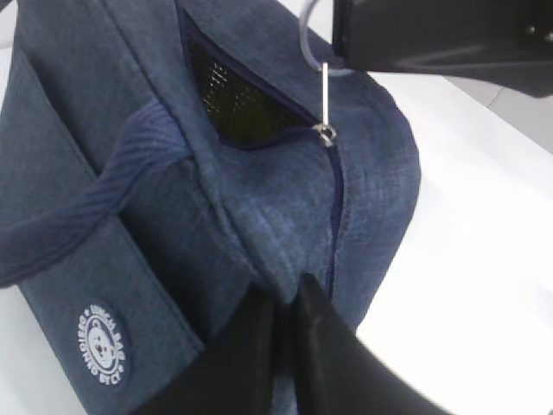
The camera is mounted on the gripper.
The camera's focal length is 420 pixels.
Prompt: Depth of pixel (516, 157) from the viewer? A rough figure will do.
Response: Approximately 24 inches

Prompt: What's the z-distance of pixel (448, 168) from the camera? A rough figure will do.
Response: Approximately 20 inches

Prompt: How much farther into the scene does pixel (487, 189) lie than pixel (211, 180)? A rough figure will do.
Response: Approximately 16 inches

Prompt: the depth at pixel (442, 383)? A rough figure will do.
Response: Approximately 13 inches

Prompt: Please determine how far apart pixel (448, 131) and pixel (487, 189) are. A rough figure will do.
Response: Approximately 4 inches

